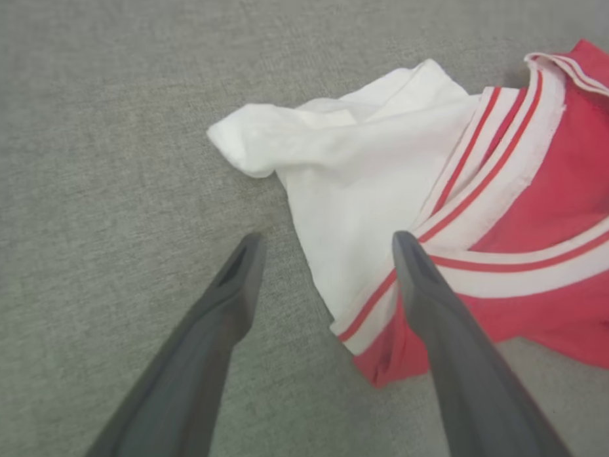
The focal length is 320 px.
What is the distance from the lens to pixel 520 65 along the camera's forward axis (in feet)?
0.629

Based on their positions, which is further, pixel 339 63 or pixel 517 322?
pixel 339 63

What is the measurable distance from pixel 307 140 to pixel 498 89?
117 millimetres

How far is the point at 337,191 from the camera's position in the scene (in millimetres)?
147

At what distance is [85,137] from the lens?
0.494ft

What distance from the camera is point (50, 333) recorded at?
12.9 cm

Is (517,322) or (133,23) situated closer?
(517,322)

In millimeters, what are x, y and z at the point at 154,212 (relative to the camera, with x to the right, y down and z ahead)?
(-64, -7, 144)

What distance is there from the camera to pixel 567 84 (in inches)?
6.29

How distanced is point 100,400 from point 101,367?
0.038ft

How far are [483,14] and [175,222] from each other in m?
0.237

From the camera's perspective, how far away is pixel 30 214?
0.458ft

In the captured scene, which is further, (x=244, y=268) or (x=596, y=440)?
(x=596, y=440)

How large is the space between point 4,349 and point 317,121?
149 millimetres

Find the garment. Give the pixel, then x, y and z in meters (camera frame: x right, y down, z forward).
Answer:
(553, 190), at (0.121, -0.019, 0.142)

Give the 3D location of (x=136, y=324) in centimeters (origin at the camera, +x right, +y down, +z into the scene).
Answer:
(-6.5, 3.7, 13.2)

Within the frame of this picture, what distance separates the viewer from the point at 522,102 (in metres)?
0.159

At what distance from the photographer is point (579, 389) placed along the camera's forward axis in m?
0.151
